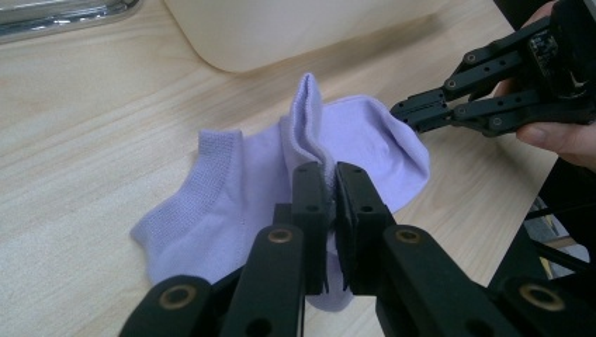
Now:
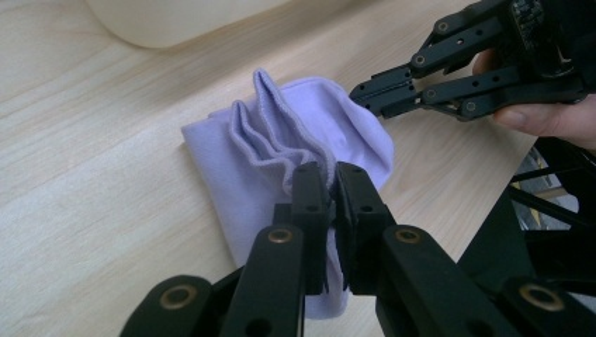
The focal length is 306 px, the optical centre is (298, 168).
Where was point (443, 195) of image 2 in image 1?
[472, 215]
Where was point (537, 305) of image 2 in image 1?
on the gripper
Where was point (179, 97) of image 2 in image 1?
[250, 113]
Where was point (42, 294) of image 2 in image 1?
[138, 272]
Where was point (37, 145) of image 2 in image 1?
[140, 144]
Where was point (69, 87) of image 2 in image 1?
[167, 99]
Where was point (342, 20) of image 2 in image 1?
[377, 59]
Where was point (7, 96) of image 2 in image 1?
[122, 103]
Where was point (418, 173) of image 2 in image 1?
[448, 193]
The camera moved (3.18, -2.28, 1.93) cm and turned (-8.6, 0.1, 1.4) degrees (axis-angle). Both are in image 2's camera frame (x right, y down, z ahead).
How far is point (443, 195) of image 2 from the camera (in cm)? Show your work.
Same point in image 1: (472, 215)
Lens distortion: small
Corrected for the turn = (472, 215) rotated by (8.6, -0.1, -1.4) degrees = (470, 164)
Disparity in y = 164 - 195 = -31 px
Pixels from centre = 164 - 168 = -4 px
Depth = (focal length * move down - pixels from centre * move ahead) / disparity = (306 * (-2.28) - (-4) * 1.93) / (-31) = (-697.68 - (-7.72)) / (-31) = -689.96 / (-31) = 22.3 cm
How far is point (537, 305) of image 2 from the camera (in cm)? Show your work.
Same point in image 1: it moves with the camera, so can't triangulate
Depth: about 5.3 cm
